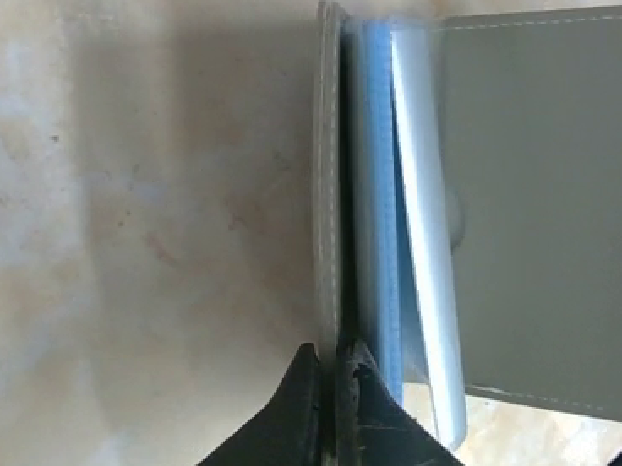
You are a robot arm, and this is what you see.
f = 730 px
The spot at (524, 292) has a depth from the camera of 17.6 cm.
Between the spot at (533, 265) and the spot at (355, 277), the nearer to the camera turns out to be the spot at (355, 277).
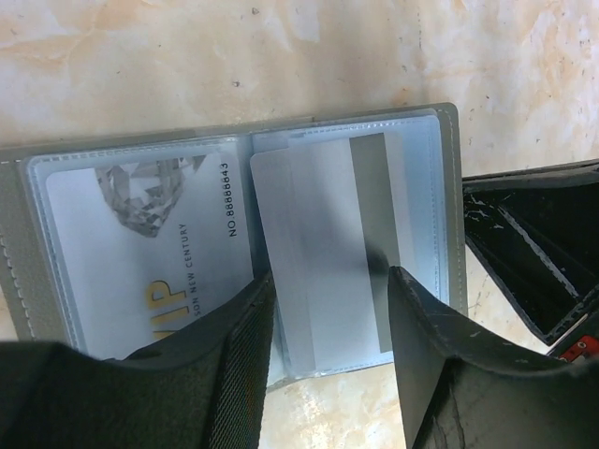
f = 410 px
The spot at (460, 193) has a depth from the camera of 17.0 cm.
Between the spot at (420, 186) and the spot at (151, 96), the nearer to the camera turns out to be the spot at (151, 96).
